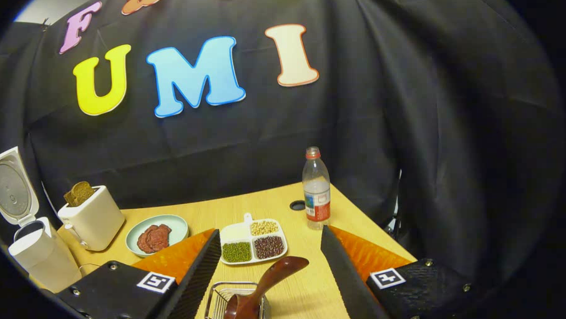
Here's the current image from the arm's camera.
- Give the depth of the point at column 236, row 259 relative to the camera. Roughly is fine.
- 38 cm
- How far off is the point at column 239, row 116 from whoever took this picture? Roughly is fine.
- 71 cm
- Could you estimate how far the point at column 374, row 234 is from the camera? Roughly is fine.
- 40 cm
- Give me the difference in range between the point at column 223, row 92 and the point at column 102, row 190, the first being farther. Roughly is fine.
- 24 cm
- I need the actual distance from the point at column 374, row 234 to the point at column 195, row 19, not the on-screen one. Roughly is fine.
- 101 cm
